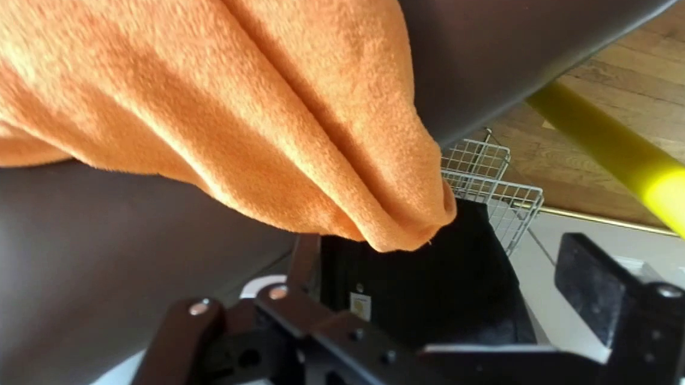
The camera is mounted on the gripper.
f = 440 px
From where the picture was taken, the spot at [607, 178] is about 135.3 centimetres away.
Between the spot at [611, 271] and the spot at [324, 208], the one more in the foreground is the spot at [611, 271].
The spot at [526, 93] appears at a camera distance of 35.7 centimetres.
In the comparison between the spot at [414, 305] and the spot at [500, 29], the closer to the camera is the spot at [500, 29].
From where the picture was taken, the spot at [42, 235] is about 41.6 centimetres away.
